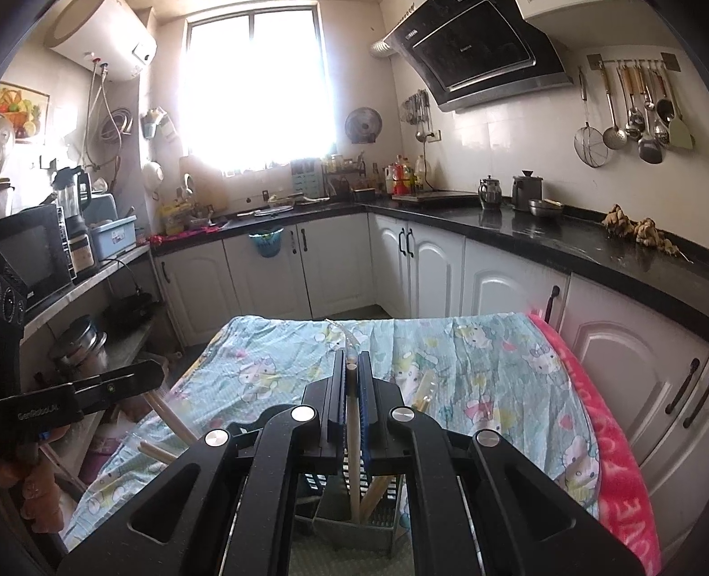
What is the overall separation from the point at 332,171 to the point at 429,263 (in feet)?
3.823

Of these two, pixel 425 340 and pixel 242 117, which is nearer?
pixel 425 340

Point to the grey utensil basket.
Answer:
(352, 528)

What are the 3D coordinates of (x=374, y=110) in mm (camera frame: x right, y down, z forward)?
(160, -1363, 1805)

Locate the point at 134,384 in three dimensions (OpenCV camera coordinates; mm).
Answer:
(-130, 56, 117)

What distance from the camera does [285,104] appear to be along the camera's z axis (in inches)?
66.44

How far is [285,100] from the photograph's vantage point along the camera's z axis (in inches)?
66.07

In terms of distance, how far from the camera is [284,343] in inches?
22.72

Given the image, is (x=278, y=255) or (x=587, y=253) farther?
(x=278, y=255)

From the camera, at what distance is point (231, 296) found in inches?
56.83

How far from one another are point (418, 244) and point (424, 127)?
110.6cm

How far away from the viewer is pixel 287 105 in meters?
1.696

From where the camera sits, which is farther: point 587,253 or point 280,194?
point 280,194

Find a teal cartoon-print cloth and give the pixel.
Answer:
(466,356)

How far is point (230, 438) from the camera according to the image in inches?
2.49

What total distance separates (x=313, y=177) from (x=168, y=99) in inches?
52.53

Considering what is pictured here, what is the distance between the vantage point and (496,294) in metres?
0.720

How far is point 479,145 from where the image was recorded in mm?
1245

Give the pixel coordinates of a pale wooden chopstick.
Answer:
(352, 428)

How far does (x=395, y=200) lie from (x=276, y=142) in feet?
3.564
